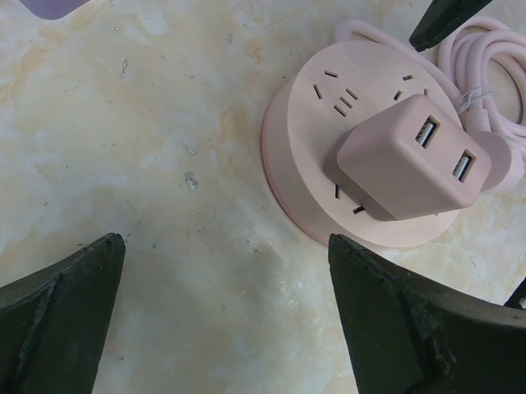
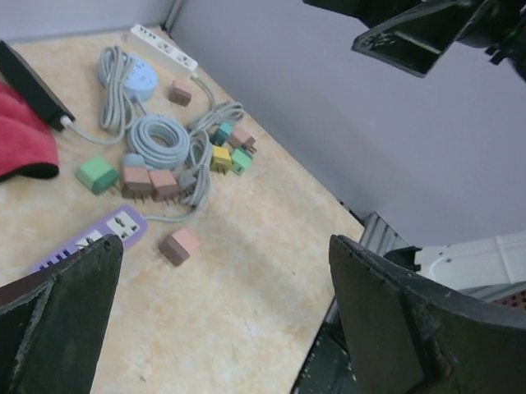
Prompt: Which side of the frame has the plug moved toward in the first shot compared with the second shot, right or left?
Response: right

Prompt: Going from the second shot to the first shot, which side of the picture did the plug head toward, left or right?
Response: right

